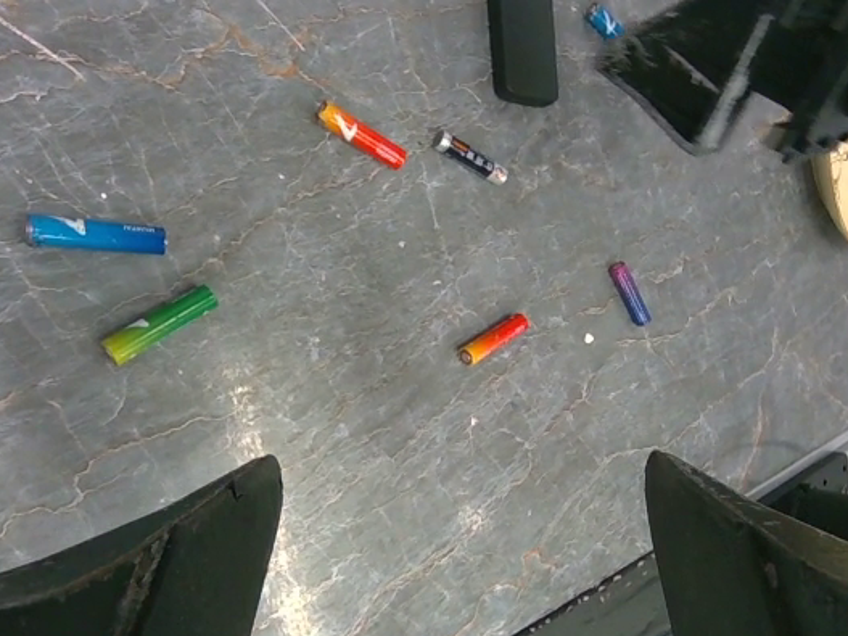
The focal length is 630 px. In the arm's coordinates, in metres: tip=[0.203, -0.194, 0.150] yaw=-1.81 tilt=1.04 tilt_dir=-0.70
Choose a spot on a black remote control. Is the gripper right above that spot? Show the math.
Black remote control: at (522, 39)
Spot straight below the gripper: (260, 439)
Gap right in the picture ≈ 0.131 m
Gap up in the picture ≈ 0.205 m
Picture right, in the arm's axes = (cos(yaw), sin(yaw)) = (cos(-1.81), sin(-1.81)) = (-0.237, -0.972)
Picture up, in the arm's axes = (-sin(yaw), cos(yaw)) = (0.972, -0.237)
Move = gap right * picture right + gap up * picture up = 0.131 * (-0.237, -0.972) + 0.205 * (0.972, -0.237) = (0.168, -0.176) m
Goal = tip + move = (0.203, -0.194) + (0.168, -0.176) = (0.371, -0.370) m
Length of the move = sqrt(0.168^2 + (-0.176)^2) = 0.243 m
Lined up (within 0.02 m)? 0.243 >= 0.02, so no
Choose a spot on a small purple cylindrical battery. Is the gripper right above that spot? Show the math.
Small purple cylindrical battery: at (623, 280)
Spot straight below the gripper: (260, 439)
Gap right in the picture ≈ 0.220 m
Gap up in the picture ≈ 0.088 m
Picture right, in the arm's axes = (cos(yaw), sin(yaw)) = (cos(-1.81), sin(-1.81)) = (-0.237, -0.972)
Picture up, in the arm's axes = (-sin(yaw), cos(yaw)) = (0.972, -0.237)
Move = gap right * picture right + gap up * picture up = 0.220 * (-0.237, -0.972) + 0.088 * (0.972, -0.237) = (0.033, -0.235) m
Goal = tip + move = (0.203, -0.194) + (0.033, -0.235) = (0.236, -0.429) m
Length of the move = sqrt(0.033^2 + (-0.235)^2) = 0.237 m
Lined up (within 0.02 m)? 0.237 >= 0.02, so no
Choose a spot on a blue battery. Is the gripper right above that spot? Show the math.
Blue battery: at (47, 229)
Spot straight below the gripper: (260, 439)
Gap right in the picture ≈ -0.076 m
Gap up in the picture ≈ 0.074 m
Picture right, in the arm's axes = (cos(yaw), sin(yaw)) = (cos(-1.81), sin(-1.81)) = (-0.237, -0.972)
Picture up, in the arm's axes = (-sin(yaw), cos(yaw)) = (0.972, -0.237)
Move = gap right * picture right + gap up * picture up = -0.076 * (-0.237, -0.972) + 0.074 * (0.972, -0.237) = (0.090, 0.056) m
Goal = tip + move = (0.203, -0.194) + (0.090, 0.056) = (0.293, -0.138) m
Length of the move = sqrt(0.090^2 + 0.056^2) = 0.106 m
Lined up (within 0.02 m)? 0.106 >= 0.02, so no
